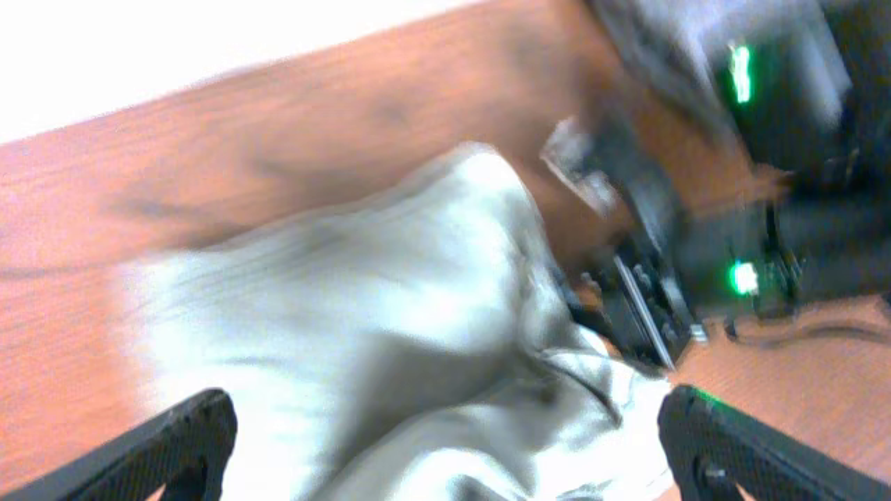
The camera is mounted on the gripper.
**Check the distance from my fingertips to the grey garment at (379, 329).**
approximately 20.6 cm

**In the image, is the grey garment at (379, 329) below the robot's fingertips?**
no

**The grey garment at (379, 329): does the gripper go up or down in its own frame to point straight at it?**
down

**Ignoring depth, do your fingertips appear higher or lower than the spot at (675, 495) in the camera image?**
higher

